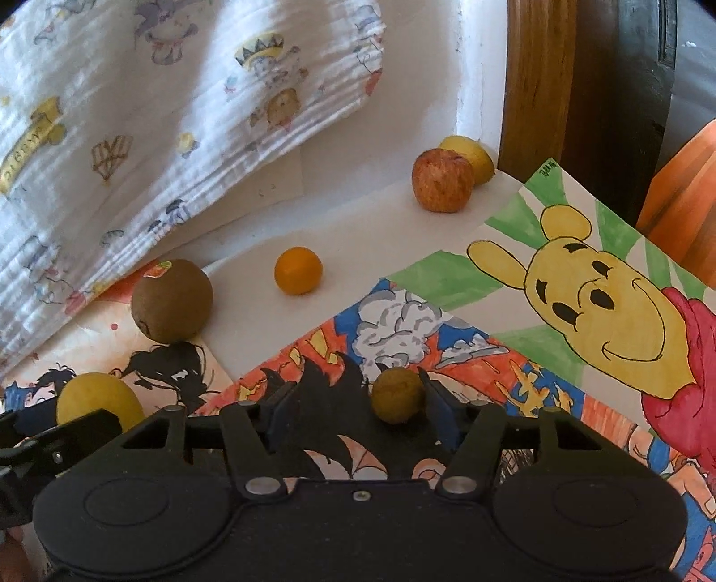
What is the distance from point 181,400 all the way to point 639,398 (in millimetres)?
283

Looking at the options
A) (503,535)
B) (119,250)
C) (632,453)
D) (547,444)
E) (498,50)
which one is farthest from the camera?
(498,50)

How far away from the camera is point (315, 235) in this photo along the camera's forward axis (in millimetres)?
289

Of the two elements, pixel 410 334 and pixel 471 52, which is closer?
pixel 410 334

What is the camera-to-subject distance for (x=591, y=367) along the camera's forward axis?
17.2 centimetres

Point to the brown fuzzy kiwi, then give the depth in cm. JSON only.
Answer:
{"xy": [172, 301], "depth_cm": 18.8}

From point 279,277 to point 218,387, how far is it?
3.40 inches

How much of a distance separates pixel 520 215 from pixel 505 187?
60mm

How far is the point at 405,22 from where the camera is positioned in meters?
0.238

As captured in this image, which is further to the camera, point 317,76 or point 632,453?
point 317,76

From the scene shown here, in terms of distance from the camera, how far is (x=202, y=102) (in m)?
0.174

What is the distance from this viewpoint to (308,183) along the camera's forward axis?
0.294m

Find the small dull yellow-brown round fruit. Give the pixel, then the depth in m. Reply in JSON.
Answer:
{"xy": [398, 394], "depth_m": 0.153}

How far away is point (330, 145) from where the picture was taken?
0.922ft

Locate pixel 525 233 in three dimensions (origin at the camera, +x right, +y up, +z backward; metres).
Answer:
(0.151, 0.069, -0.277)

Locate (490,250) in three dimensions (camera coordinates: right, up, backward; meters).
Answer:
(0.109, 0.049, -0.265)

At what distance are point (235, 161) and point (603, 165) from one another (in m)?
0.535

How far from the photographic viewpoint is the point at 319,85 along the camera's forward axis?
8.32 inches

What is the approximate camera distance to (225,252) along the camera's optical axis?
272 mm
